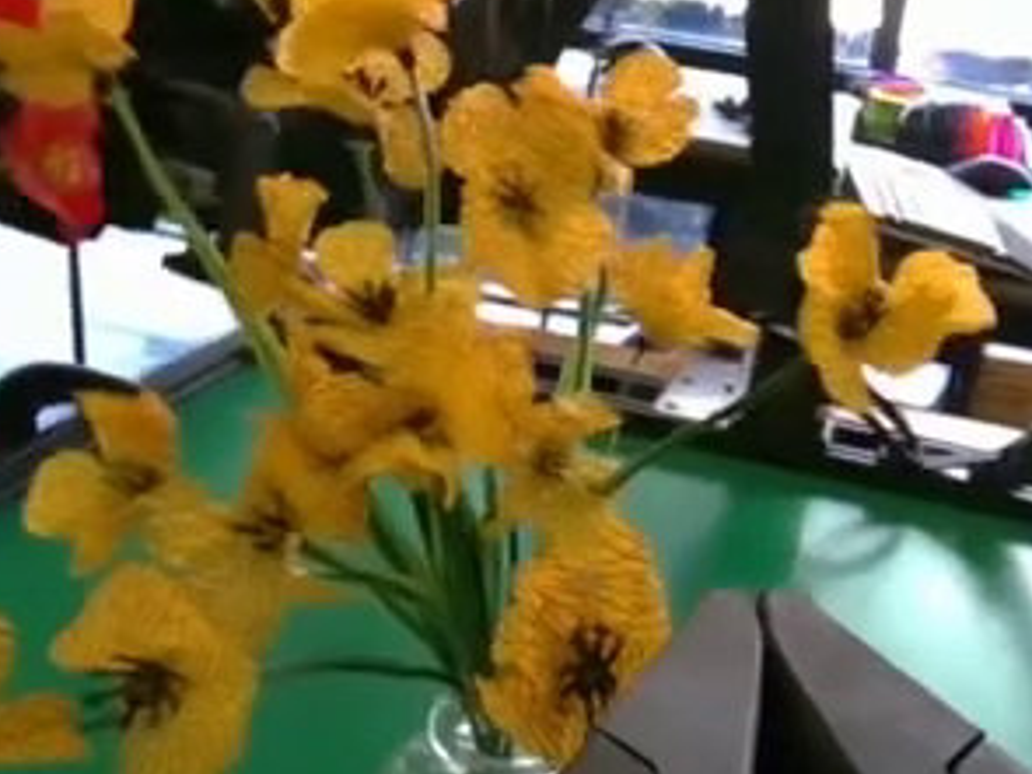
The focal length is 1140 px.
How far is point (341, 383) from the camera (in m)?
0.176
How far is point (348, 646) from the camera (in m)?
0.520
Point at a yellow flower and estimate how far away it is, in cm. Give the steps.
Pixel: (872, 323)
Opposite edges: (821, 215), (922, 363)
Span in the image = sqrt((922 - 821)^2 + (363 - 215)^2) = 179 px
Real span: about 2.5 cm
Depth = focal length * real span / span in the image = 1140 * 2.5 / 179 = 15.9 cm
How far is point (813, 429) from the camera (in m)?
0.759
